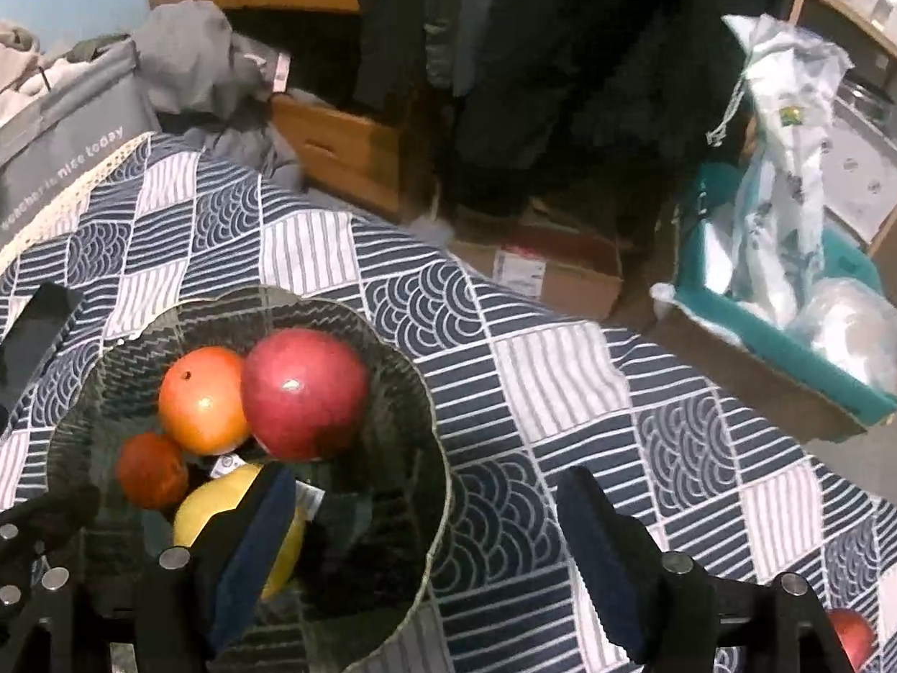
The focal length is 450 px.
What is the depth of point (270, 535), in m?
0.093
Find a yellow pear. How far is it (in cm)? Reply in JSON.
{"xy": [225, 491], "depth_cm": 19.1}
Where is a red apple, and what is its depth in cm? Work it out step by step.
Pixel: (305, 381)
Edge pixels: (298, 460), (310, 329)
Apparent span = √((310 - 298)² + (460 - 329)²) = 132 px
Real span ≈ 6.8 cm
Distance from the camera = focal length · real span / apparent span = 450 · 6.8 / 132 = 23.2 cm
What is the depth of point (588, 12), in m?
0.313
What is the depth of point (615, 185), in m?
0.546
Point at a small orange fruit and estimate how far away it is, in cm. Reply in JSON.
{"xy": [201, 407], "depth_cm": 22.1}
